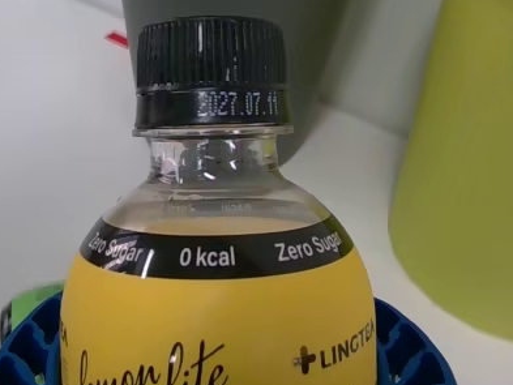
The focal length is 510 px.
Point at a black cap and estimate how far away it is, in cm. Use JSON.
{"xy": [200, 72], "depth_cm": 10.3}
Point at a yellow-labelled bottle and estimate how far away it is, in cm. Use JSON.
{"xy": [219, 345], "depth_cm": 8.6}
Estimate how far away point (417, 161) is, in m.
0.338
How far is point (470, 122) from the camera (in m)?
0.273
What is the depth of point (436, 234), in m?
0.330
